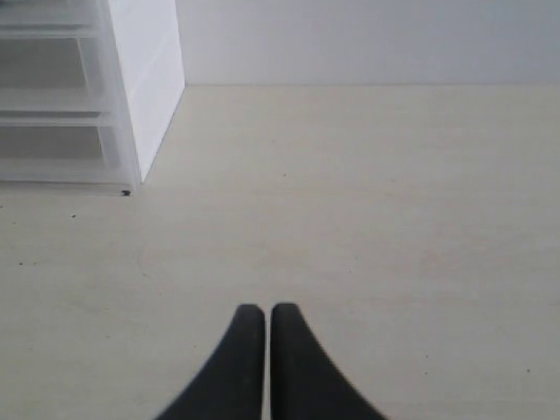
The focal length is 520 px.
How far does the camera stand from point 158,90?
54.1cm

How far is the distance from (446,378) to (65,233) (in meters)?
0.311

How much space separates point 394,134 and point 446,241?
0.590ft

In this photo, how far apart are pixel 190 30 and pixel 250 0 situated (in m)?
0.083

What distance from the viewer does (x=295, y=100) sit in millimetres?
637

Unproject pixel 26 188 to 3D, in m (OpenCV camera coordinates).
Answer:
(-0.235, -0.020, 0.484)

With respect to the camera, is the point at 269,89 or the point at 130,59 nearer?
the point at 130,59

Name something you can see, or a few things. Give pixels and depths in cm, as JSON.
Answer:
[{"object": "table", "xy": [413, 234], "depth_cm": 42.5}]

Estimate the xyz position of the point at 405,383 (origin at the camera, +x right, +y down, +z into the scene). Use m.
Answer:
(0.074, 0.103, 0.312)

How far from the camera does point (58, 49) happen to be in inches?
16.24

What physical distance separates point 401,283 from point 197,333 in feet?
0.489

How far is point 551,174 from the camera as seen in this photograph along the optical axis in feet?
1.621

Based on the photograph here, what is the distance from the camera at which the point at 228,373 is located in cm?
8.6

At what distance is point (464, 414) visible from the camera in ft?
0.971

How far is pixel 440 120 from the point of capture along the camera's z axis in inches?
23.03

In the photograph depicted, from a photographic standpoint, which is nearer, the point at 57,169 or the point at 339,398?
the point at 339,398

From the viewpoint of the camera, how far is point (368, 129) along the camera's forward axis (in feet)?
1.882

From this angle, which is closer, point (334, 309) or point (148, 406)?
point (148, 406)
